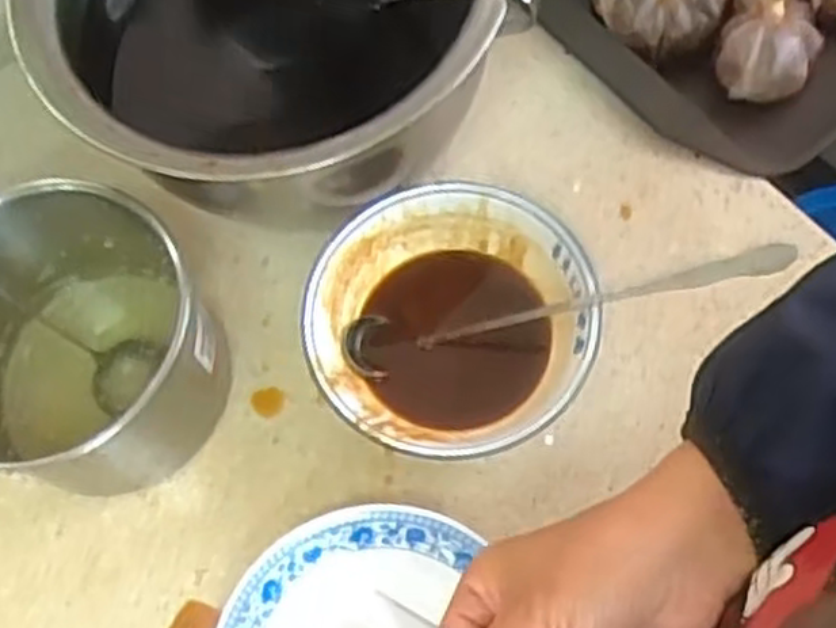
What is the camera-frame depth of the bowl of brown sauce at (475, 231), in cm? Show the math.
Edge pixels: (299, 320), (601, 320)
Actual size across the line of sight ≈ 17.1 cm
Apparent size = 601 − 299 = 302 px
Focal length ≈ 1000 px
Depth = focal length × actual size ÷ apparent size = 1000 × 17.1 ÷ 302 = 56.6 cm
